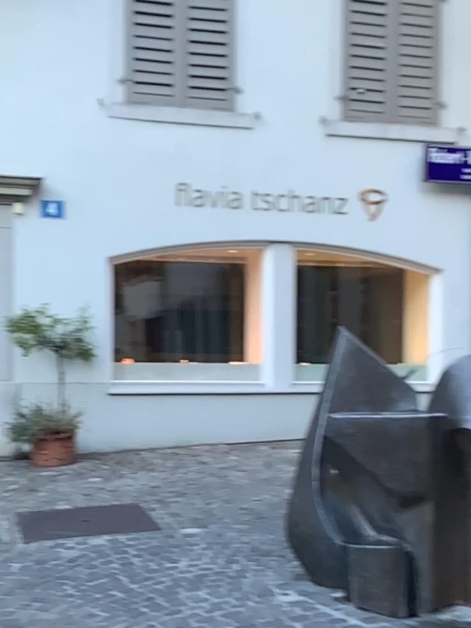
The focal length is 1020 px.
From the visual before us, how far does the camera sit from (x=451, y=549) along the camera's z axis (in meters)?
4.19

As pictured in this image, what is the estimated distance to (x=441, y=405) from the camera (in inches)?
168

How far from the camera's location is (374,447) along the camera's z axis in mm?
4232

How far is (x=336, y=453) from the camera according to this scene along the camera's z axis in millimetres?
4428
